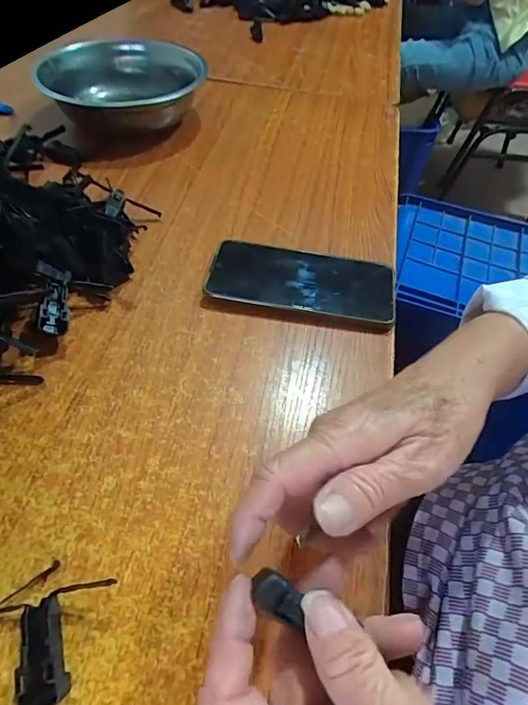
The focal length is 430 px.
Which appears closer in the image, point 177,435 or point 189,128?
point 177,435

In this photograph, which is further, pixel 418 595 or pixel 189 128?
pixel 189 128

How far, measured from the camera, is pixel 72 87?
0.569 meters

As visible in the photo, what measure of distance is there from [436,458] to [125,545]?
0.183m

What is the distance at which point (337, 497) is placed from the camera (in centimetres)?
18.4

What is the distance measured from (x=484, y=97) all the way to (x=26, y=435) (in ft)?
4.910

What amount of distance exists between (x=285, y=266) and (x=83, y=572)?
28.1 centimetres

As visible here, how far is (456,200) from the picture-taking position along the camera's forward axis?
162.5cm

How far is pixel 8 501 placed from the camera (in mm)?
268

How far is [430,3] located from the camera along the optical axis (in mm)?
1031

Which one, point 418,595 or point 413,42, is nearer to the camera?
point 418,595

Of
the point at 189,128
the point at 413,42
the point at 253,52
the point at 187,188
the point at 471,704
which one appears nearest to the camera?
the point at 471,704

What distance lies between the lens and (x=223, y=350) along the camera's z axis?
0.348 meters

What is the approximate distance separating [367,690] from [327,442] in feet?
0.295

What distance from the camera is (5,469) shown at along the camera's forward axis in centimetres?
28.1

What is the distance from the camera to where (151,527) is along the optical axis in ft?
0.864

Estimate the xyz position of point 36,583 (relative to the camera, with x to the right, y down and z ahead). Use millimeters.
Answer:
(-126, 128, 240)

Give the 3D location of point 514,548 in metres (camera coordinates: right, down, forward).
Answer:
(0.159, 0.124, 0.275)

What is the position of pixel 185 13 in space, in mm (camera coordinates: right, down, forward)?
(-161, -698, 894)

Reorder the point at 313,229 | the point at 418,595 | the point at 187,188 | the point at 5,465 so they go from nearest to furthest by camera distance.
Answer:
the point at 5,465 → the point at 418,595 → the point at 313,229 → the point at 187,188

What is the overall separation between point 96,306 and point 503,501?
0.351 m

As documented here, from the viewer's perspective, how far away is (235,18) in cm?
86.0
